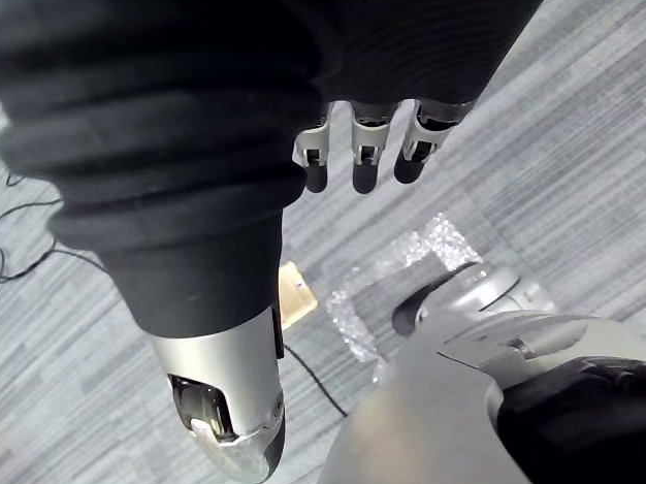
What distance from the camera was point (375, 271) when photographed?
23.22 inches

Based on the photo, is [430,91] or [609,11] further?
[609,11]

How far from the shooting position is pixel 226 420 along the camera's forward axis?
7.1cm

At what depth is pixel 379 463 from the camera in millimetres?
60

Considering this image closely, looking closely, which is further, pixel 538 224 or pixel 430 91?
pixel 538 224

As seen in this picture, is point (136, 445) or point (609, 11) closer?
point (609, 11)

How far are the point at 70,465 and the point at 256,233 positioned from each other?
109.6 centimetres

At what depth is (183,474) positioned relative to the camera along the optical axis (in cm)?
65.6

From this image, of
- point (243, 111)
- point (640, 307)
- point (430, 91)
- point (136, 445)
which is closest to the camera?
point (243, 111)

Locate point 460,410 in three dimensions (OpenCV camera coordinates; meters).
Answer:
(0.029, 0.036, 0.066)

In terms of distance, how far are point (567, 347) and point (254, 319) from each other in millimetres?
89

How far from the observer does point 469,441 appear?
0.06 metres

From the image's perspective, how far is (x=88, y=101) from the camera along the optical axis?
0.04m

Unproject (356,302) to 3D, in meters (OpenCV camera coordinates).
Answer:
(0.063, 0.116, 0.593)

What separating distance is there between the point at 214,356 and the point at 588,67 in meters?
0.75

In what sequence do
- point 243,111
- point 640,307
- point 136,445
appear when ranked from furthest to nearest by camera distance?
point 136,445 > point 640,307 > point 243,111

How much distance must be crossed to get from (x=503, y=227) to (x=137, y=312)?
1.964ft

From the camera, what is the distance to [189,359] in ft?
0.20

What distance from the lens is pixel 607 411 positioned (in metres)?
0.07

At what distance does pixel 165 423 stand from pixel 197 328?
80.7 centimetres

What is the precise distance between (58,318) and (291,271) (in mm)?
687

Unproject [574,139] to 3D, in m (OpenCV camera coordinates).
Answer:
(0.421, -0.171, 0.540)

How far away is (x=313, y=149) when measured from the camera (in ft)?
0.53
